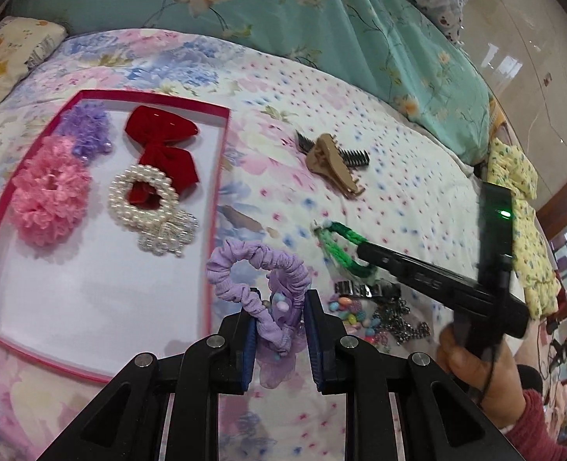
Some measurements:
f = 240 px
Determine whether the scrunchie located at (259, 278) is located at a distance greater than 40 cm from the camera. Return JSON.
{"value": false}

Give me the direct distance from the surface at (459, 364) to the scrunchie located at (259, 278). Use cm. Return JSON.
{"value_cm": 19.2}

Tell me how far into the scene the surface at (393, 282) sits, measured from the camera. Use cm. Return JSON.
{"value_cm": 26.5}

Next, the distance between the tray located at (175, 290) and the surface at (152, 223). Use cm. Return JSON.
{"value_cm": 5.7}

Which of the two, the surface at (367, 84) or the surface at (152, 223), is further from the camera? Return JSON.
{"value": "surface at (367, 84)"}

For this image, determine the depth of the tray located at (175, 290). Use cm. Return JSON.
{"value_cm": 16.7}

Distance from the surface at (393, 282) to the surface at (75, 242), in cm? Return JSON.
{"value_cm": 33.1}

Give me the direct distance from the surface at (216, 353) to the surface at (367, 84). Use cm. Return JSON.
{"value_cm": 62.3}

